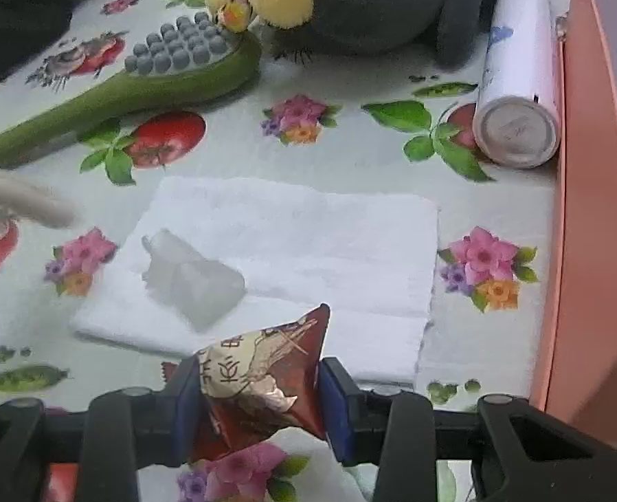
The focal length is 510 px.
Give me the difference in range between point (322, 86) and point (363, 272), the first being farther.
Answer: Around 114 mm.
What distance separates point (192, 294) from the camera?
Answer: Around 285 mm.
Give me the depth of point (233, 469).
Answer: Around 220 mm.
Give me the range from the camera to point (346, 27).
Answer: Around 342 mm.
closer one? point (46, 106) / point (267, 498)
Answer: Point (267, 498).
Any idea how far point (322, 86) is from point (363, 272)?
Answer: Around 184 mm.
